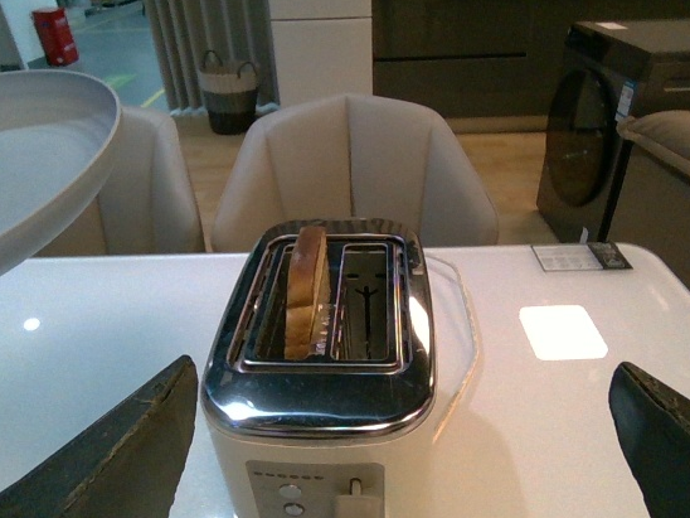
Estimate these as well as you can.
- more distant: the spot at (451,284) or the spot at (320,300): the spot at (451,284)
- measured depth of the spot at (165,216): 920 mm
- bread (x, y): (307,286)
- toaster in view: yes
